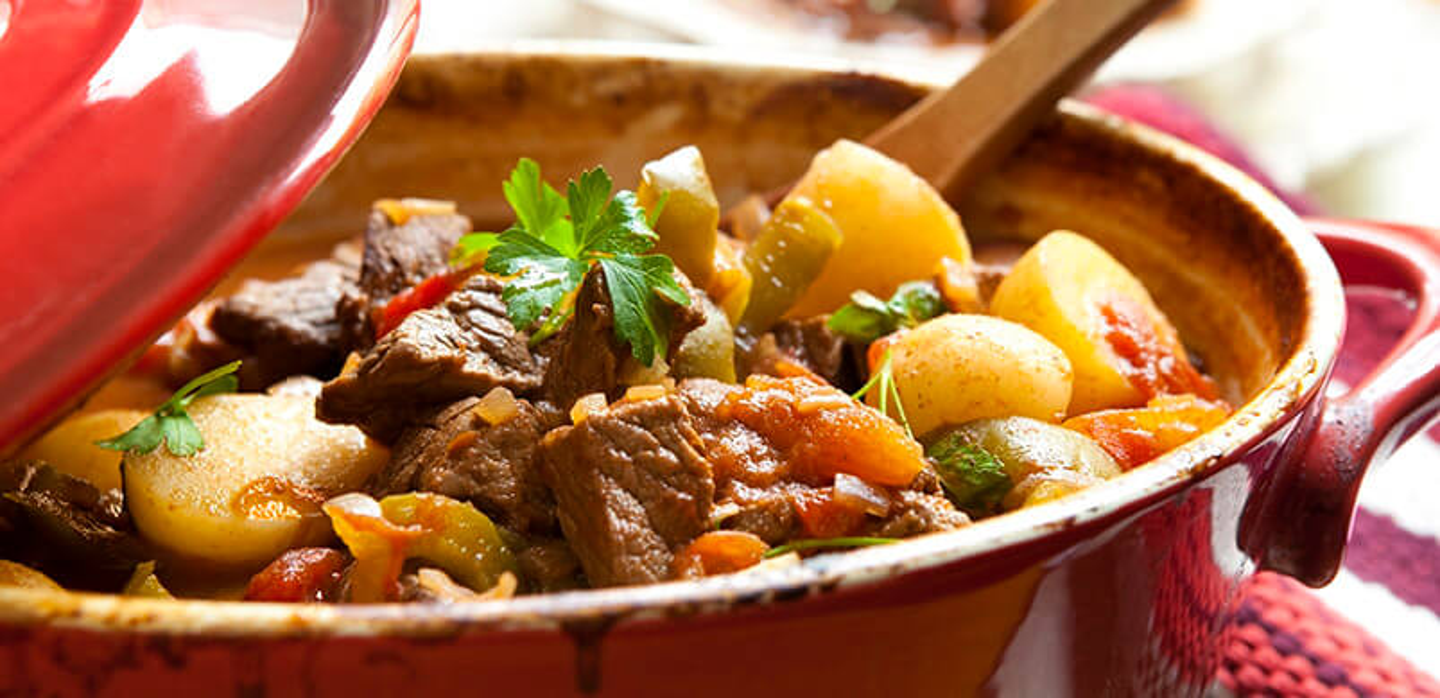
| the potato chunk at <248, 481> est. width | 3.1 centimeters. |
| the potato chunk at <248, 481> length | 4.7 centimeters. |
| the green pepper piece at <682, 210> width, estimated | 1.3 centimeters. |
| approx. length of the browned meat cube at <433, 363> | 3.9 centimeters. |
| the green herb garnish at <572, 253> grip opening | 4.2 centimeters. |
| camera-to-diced tomato at <825, 431> distance | 38.9 centimeters. |
